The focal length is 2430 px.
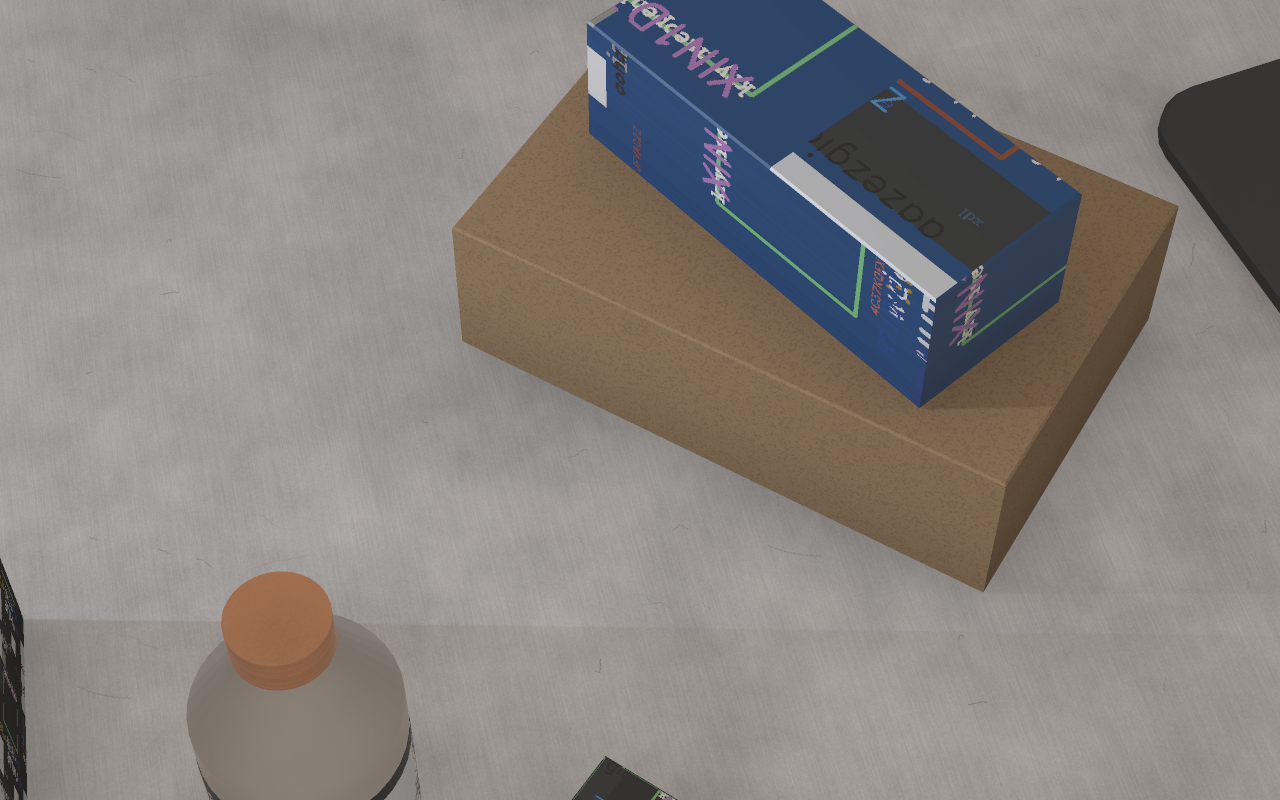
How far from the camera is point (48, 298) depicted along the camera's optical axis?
36.17 inches

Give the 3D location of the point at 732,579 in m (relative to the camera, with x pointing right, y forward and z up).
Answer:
(0.032, 0.844, -0.062)

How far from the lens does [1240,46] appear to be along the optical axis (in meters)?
0.999

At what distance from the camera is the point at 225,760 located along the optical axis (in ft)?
2.215

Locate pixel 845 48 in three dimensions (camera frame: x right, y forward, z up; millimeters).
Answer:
(70, 827, 120)

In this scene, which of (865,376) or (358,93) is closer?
(865,376)

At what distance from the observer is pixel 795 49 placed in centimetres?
82.7

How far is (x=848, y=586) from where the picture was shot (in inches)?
33.14

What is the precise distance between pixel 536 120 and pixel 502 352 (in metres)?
0.123

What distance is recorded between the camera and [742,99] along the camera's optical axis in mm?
813

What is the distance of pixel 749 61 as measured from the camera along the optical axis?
82.3 centimetres

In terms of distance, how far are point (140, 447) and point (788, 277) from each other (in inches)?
9.61

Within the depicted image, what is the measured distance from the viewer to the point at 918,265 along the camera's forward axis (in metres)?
0.769

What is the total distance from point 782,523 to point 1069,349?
119mm

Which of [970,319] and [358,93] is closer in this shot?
[970,319]

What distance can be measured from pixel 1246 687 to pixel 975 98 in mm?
282

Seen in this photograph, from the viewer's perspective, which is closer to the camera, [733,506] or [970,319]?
[970,319]
